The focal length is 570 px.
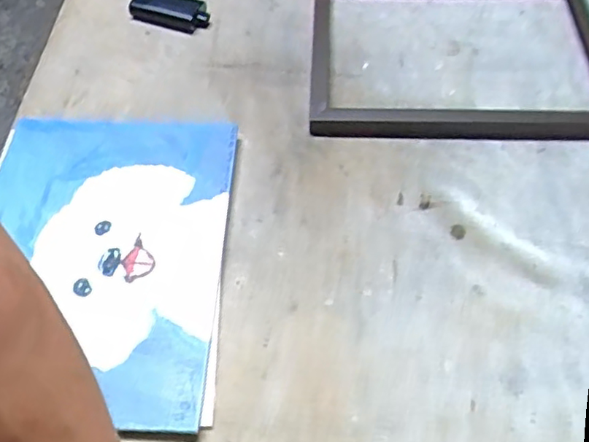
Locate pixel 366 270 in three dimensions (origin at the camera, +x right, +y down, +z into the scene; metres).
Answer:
(0.065, 0.044, 0.515)

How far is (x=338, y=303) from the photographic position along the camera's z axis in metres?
0.500

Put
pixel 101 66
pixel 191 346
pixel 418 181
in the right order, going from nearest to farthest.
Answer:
pixel 191 346, pixel 418 181, pixel 101 66

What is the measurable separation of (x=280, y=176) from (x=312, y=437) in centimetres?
25.8

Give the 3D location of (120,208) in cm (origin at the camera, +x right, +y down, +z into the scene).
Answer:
(-16.4, -1.2, 54.3)

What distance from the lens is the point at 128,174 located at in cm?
56.8

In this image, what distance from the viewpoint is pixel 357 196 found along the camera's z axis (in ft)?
1.841

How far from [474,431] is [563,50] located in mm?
479

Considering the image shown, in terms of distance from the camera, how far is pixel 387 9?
725 mm

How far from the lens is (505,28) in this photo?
0.706 meters

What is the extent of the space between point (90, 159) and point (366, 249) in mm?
284

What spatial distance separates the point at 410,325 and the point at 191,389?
0.187 metres

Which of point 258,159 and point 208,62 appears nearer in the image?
point 258,159

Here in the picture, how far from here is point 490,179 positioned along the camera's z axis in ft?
1.886

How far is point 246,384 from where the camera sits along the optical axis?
1.517ft

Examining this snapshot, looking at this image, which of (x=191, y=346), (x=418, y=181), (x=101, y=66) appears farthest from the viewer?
(x=101, y=66)

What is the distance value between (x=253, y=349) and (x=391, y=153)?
25.1 centimetres

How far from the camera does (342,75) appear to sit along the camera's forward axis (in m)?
0.662

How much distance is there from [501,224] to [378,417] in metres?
0.223

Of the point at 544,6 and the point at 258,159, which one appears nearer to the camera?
the point at 258,159

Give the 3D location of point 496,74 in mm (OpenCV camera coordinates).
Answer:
(237, -171, 661)

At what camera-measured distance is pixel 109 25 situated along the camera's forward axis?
70.0cm
